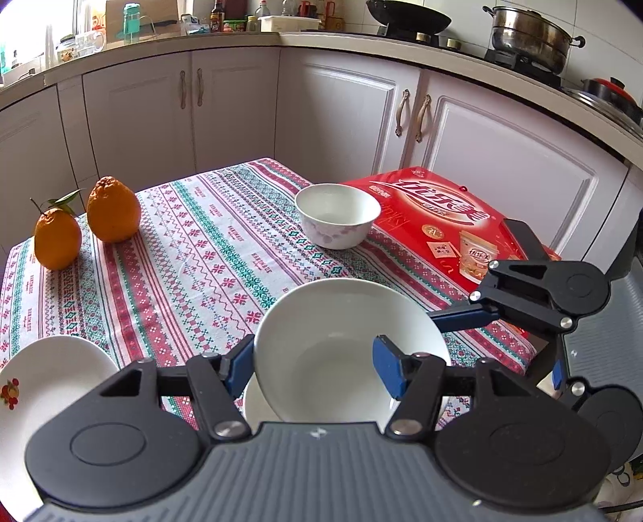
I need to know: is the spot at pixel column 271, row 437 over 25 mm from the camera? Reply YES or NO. YES.
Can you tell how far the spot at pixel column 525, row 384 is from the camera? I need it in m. About 0.071 m.
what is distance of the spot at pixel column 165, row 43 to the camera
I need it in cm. About 64.3 cm.
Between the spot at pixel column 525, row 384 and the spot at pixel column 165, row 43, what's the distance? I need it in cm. About 108.3 cm.
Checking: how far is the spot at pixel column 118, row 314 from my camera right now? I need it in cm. About 27.2 cm.
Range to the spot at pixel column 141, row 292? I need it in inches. About 11.7 in.
